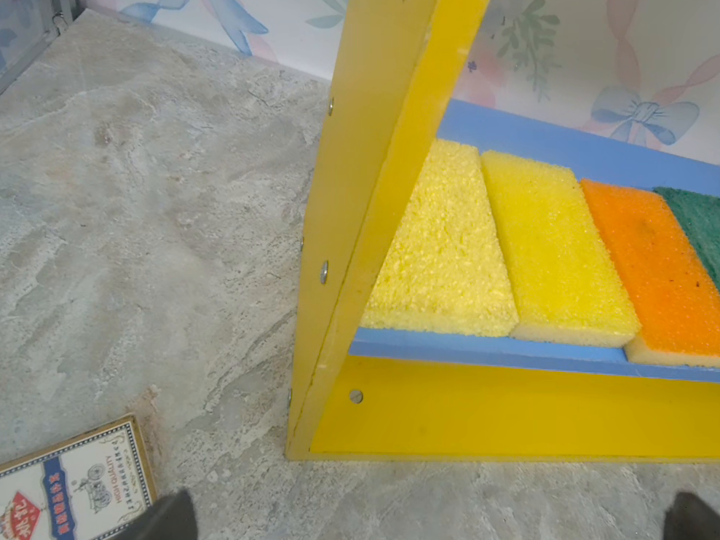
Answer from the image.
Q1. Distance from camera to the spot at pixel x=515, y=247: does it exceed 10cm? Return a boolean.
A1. True

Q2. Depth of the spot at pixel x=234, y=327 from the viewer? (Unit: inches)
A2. The spot at pixel x=234, y=327 sits about 14.7in away.

